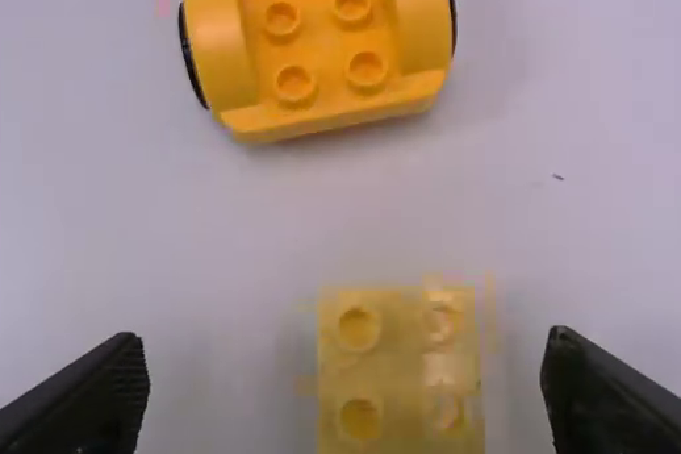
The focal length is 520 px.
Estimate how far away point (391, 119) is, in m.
0.133
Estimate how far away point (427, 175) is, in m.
0.129
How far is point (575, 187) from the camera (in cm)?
12.7
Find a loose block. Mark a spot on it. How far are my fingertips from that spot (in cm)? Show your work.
Where the fingertips would meet: pixel (343, 359), depth ≈ 9.5 cm
Loose block: pixel (401, 383), depth ≈ 9.5 cm
Ahead = object depth − fingertip depth = 9.5 − 9.5 = 0.0 cm
Right of the fingertips ≈ 1.1 cm
Down from the fingertips ≈ 0.5 cm
Straight-line distance = √(ahead² + right² + down²) = √(0.0² + 1.1² + 0.5²) = 1.2 cm
